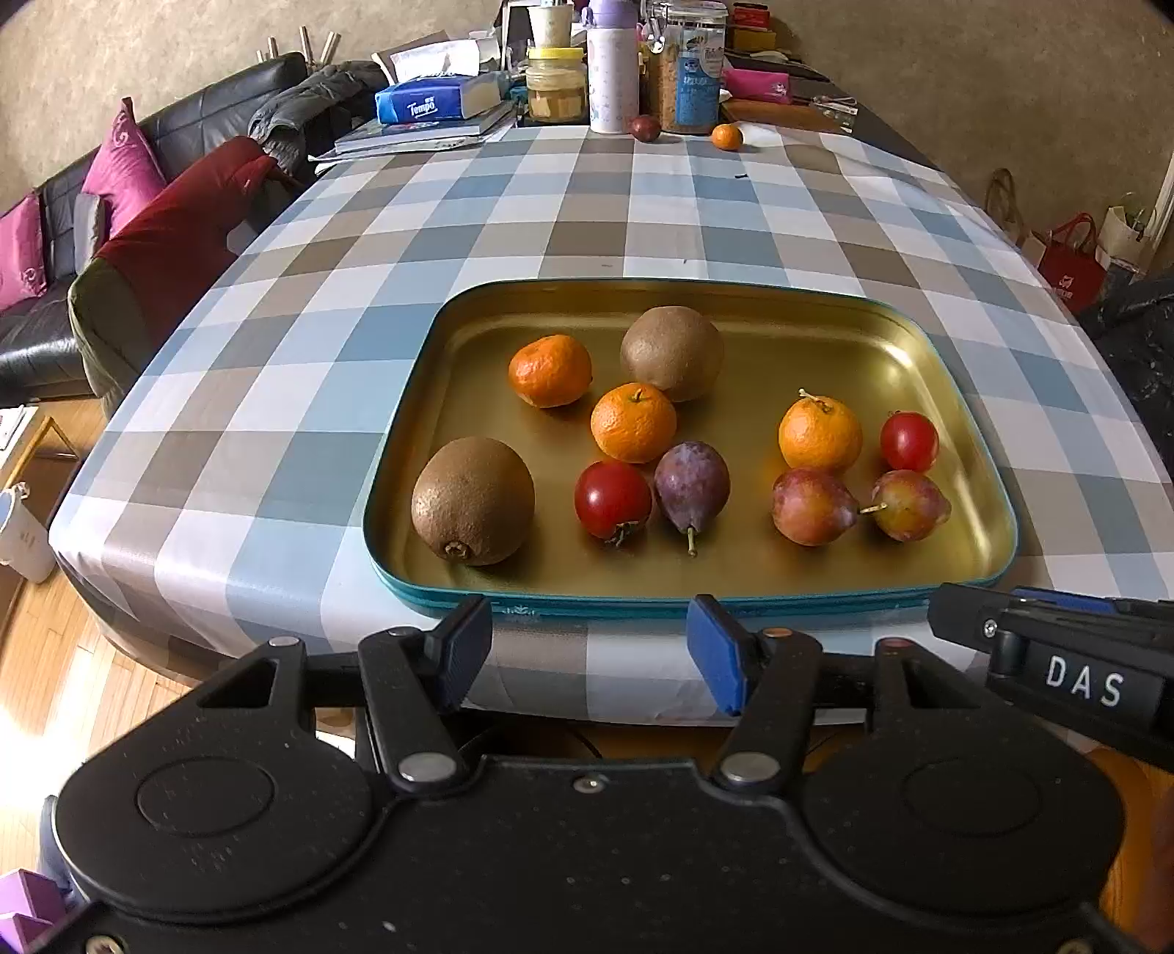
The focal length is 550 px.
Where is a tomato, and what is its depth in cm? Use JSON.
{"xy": [613, 502], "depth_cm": 23.7}
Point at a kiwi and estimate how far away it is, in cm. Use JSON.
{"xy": [474, 500], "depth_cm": 21.8}
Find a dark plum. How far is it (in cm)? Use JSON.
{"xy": [692, 481], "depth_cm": 23.8}
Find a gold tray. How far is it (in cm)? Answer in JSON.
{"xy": [808, 323], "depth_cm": 33.7}
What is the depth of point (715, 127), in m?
0.617
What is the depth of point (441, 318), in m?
0.315
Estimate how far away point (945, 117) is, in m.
1.301
